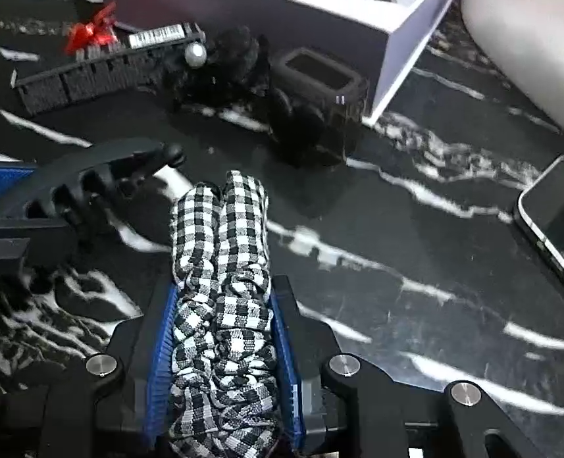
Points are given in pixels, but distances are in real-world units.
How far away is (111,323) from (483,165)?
0.199 metres

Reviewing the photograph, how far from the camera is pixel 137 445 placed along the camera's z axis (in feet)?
0.217

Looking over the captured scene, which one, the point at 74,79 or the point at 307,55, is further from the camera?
the point at 74,79

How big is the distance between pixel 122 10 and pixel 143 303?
0.728 ft

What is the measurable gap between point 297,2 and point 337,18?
23 mm

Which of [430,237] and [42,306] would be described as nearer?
[42,306]

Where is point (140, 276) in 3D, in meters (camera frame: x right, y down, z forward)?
(-0.058, 0.020, 0.159)

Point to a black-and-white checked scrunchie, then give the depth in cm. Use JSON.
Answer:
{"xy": [224, 257], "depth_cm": 11.6}

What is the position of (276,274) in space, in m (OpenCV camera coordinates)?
(-0.002, 0.018, 0.164)

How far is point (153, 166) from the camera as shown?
0.146 meters

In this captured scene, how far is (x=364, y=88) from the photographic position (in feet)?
0.575

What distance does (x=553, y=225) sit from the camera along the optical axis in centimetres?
17.4

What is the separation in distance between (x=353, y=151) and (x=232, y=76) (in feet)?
0.235

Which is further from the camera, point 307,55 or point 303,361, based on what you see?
point 307,55

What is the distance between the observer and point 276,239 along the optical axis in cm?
17.3

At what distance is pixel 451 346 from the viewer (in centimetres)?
15.0

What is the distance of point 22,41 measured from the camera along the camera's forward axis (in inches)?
10.10

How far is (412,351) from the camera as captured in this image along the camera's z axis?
14.9 cm
